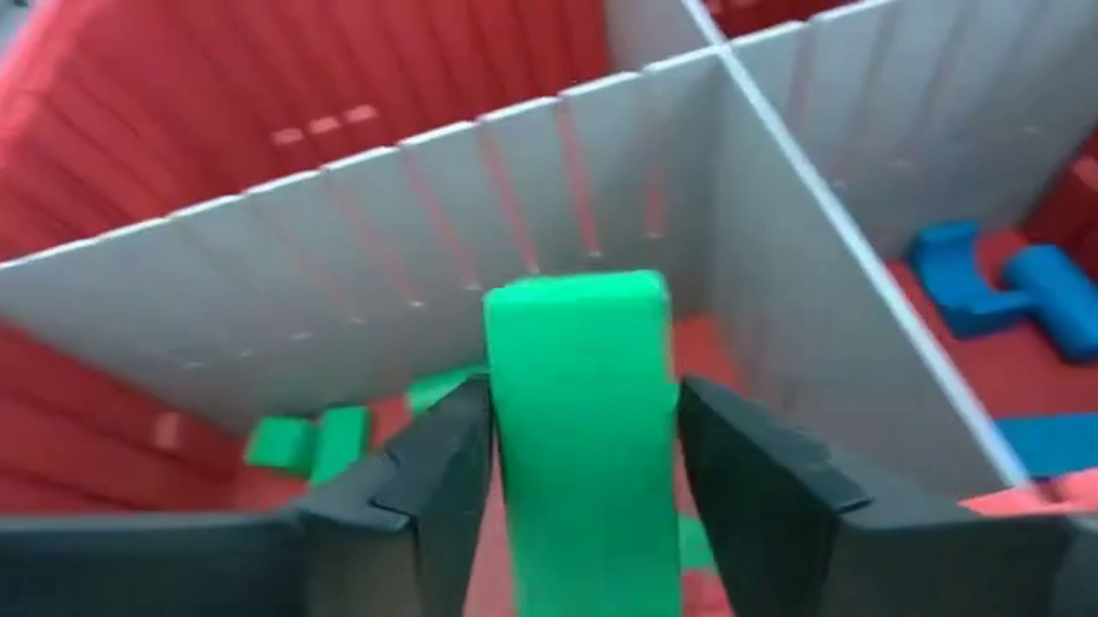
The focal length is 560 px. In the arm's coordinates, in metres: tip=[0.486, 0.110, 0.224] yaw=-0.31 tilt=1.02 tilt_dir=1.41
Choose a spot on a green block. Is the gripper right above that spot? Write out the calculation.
Green block: at (577, 328)
Where the gripper would land: (598, 401)
Gap right in the picture ≈ 0.000 m
Gap up in the picture ≈ 0.003 m
Picture right, in the arm's axes = (cos(yaw), sin(yaw)) = (cos(-0.31), sin(-0.31)) = (0.952, -0.305)
Picture up, in the arm's axes = (-sin(yaw), cos(yaw)) = (0.305, 0.952)
Move = gap right × picture right + gap up × picture up = 0.000 × (0.952, -0.305) + 0.003 × (0.305, 0.952) = (0.001, 0.003) m
New position = tip + move = (0.486, 0.110) + (0.001, 0.003) = (0.487, 0.113) m
Length of the move = √(0.001² + 0.003²) = 0.003 m
Lined up (within 0.02 m)? 0.003 < 0.02, so yes
